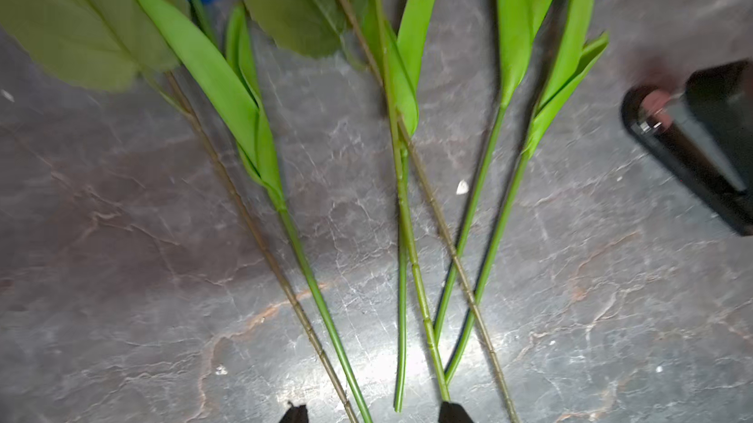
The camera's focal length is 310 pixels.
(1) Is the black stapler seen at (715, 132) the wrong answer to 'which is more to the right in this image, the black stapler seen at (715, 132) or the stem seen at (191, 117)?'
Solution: No
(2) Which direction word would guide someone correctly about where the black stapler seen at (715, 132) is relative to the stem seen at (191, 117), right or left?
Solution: Right
